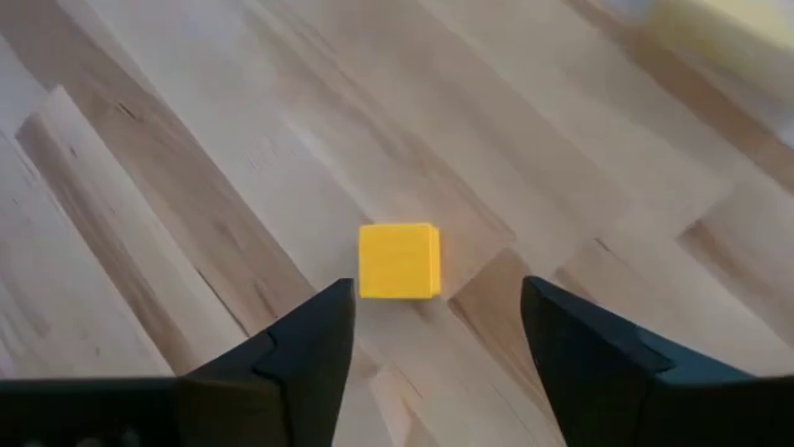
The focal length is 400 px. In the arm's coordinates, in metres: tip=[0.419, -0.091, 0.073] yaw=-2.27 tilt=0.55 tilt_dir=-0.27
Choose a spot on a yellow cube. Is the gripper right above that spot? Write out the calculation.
Yellow cube: pixel (401, 246)
Spot straight below the gripper: (470, 286)
Offset right in the image ~ -0.024 m
Offset up in the image ~ 0.016 m
Image right, in the arm's axes = (cos(yaw), sin(yaw)) = (cos(-2.27), sin(-2.27)) = (-0.644, -0.765)
Image up, in the arm's axes = (-sin(yaw), cos(yaw)) = (0.765, -0.644)
Move = offset right * image right + offset up * image up = -0.024 * (-0.644, -0.765) + 0.016 * (0.765, -0.644) = (0.028, 0.008) m
New position = tip + move = (0.419, -0.091) + (0.028, 0.008) = (0.447, -0.083) m
Length of the move = sqrt(0.028**2 + 0.008**2) = 0.029 m
Lined up (within 0.02 m)? 0.029 >= 0.02, so no
